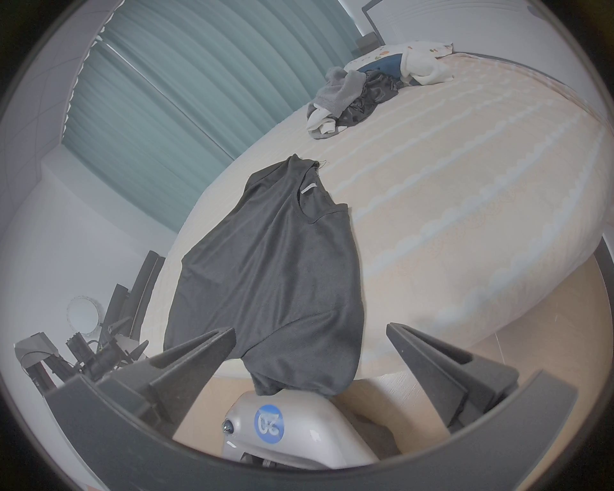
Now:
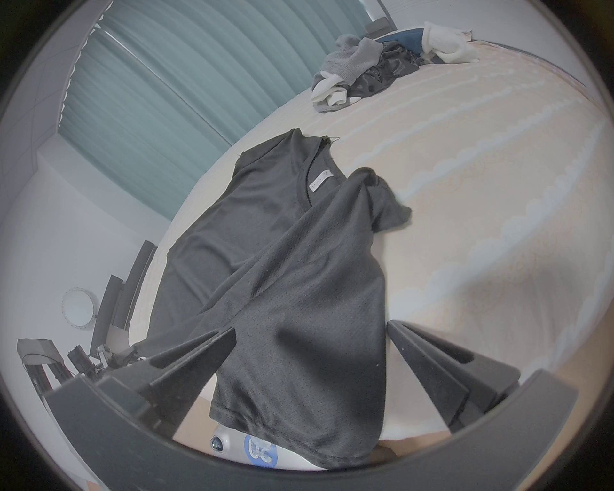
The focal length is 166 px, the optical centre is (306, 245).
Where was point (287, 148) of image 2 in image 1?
[287, 169]
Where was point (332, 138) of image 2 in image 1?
[321, 162]
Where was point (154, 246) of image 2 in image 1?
[160, 257]
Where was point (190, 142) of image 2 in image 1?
[193, 156]
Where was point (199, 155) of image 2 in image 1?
[202, 168]
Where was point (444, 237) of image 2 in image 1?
[384, 236]
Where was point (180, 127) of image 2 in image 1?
[184, 142]
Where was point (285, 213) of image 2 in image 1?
[290, 225]
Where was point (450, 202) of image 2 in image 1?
[392, 215]
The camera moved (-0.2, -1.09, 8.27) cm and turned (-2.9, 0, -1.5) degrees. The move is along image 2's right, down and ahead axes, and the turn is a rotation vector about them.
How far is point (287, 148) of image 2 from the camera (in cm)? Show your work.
Same point in image 1: (287, 169)
Lens distortion: too large to triangulate
Estimated depth ≈ 27.1 cm
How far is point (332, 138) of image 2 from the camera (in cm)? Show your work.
Same point in image 1: (321, 162)
Lens distortion: too large to triangulate
Estimated depth ≈ 23.3 cm
